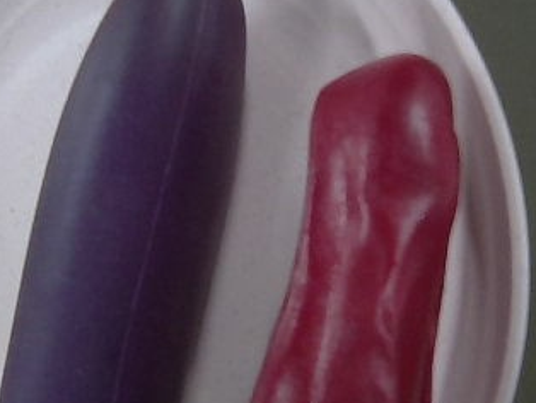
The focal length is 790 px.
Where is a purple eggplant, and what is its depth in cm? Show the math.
Position in the image: (127, 226)
Endpoints: (24, 271), (202, 311)
Apparent size = √((202 - 24)² + (311 - 271)²) = 182 px
True size ≈ 4.1 cm
Depth = focal length · true size / apparent size = 790 · 4.1 / 182 = 17.8 cm
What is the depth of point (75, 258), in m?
0.171
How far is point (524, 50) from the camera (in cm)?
17.4
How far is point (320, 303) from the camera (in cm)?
14.1
